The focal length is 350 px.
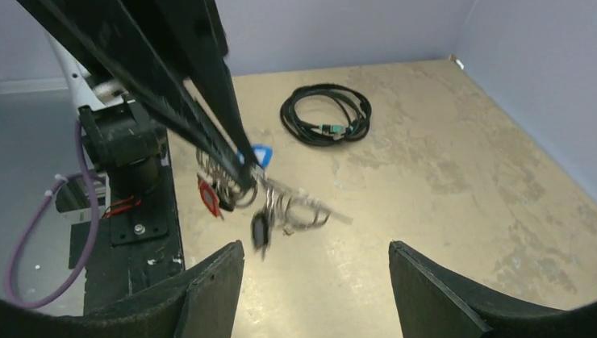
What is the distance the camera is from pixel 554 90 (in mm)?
671

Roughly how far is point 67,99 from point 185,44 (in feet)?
1.999

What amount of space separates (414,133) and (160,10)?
61.0cm

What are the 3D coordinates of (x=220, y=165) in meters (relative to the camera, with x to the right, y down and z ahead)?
(-0.038, -0.002, 0.178)

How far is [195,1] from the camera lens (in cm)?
14.4

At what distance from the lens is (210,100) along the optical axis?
0.165 m

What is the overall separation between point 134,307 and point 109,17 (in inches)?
4.28

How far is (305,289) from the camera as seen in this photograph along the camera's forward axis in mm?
453

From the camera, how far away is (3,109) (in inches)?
23.91

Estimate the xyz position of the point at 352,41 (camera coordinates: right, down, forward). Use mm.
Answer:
(124, -292, 799)

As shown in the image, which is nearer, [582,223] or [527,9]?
[582,223]

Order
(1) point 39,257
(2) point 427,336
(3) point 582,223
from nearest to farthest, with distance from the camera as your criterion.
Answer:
1. (2) point 427,336
2. (1) point 39,257
3. (3) point 582,223

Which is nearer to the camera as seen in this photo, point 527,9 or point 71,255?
point 71,255

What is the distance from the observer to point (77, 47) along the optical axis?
15.1 centimetres

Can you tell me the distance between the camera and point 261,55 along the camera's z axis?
751 millimetres

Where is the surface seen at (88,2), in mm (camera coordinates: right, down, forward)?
(-73, -58, 126)

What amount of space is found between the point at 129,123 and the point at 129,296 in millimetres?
387

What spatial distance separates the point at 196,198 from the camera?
20.94 inches

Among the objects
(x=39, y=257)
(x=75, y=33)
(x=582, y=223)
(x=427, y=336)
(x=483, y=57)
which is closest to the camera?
(x=427, y=336)

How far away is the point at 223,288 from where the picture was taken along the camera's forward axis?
0.376ft

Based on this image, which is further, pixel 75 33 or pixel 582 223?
pixel 582 223

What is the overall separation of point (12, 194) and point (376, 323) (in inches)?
20.37

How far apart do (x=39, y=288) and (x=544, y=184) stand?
0.792 m
